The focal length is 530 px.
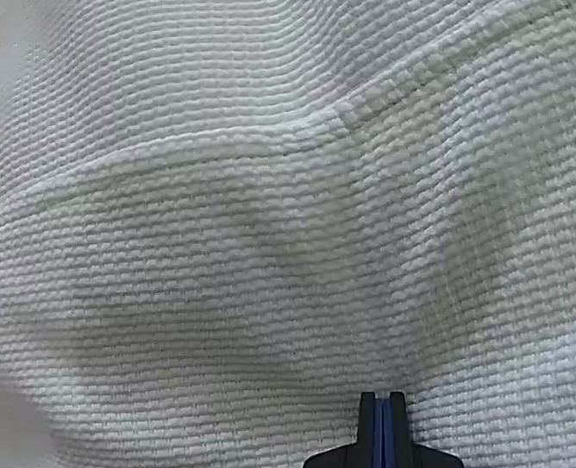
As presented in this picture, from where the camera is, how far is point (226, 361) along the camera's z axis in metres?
0.116

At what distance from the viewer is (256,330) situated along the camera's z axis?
0.376ft

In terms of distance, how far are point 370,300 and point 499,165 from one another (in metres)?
0.038

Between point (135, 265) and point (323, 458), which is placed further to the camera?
point (135, 265)

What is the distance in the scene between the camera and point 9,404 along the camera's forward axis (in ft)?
0.447

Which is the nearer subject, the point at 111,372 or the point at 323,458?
the point at 323,458

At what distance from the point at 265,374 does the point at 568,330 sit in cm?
6.5

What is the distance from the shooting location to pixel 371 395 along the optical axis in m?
0.108

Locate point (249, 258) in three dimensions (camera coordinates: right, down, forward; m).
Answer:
(-0.008, 0.005, 0.114)

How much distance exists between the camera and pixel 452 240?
0.100 m

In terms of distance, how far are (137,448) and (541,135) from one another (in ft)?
0.366

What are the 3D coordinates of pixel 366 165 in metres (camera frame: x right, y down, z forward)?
(0.016, -0.014, 0.107)

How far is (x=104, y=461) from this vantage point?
120 millimetres

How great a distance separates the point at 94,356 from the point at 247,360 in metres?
0.040

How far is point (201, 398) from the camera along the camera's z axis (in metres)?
0.117

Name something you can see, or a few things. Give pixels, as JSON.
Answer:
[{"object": "white woven garment", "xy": [466, 106]}]

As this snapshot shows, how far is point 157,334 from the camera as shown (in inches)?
4.67
